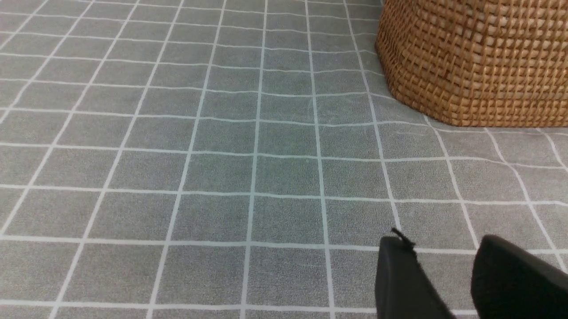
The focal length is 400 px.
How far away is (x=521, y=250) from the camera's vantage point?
0.342ft

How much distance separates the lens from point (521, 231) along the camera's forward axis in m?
0.263

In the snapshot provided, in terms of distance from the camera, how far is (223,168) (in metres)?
0.285

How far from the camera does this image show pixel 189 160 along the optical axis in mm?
289

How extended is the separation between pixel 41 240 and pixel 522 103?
354mm

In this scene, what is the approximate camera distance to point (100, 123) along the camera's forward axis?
12.22 inches

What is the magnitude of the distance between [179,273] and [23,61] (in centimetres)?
27.1

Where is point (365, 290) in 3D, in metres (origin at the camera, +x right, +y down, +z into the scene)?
(0.045, 0.071, 0.227)

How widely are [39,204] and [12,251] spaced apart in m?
0.035

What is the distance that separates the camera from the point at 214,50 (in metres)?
0.396

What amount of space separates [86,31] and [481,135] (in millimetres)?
385

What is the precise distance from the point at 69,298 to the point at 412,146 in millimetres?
251

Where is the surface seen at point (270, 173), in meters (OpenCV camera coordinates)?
(-0.012, 0.006, 0.285)

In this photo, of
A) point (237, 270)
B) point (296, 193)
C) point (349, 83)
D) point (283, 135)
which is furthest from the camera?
point (349, 83)

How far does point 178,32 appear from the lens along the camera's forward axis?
416 millimetres

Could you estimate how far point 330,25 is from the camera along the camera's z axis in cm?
45.1

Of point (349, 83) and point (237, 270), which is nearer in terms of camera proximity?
point (237, 270)

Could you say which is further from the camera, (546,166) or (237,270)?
(546,166)

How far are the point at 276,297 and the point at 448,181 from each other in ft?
0.502

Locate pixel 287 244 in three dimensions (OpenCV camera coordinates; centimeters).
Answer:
(0.0, 4.9, 24.4)

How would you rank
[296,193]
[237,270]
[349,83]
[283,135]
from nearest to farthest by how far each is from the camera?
[237,270]
[296,193]
[283,135]
[349,83]

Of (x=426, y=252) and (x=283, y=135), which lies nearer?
(x=426, y=252)

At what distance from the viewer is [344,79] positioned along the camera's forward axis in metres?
0.376
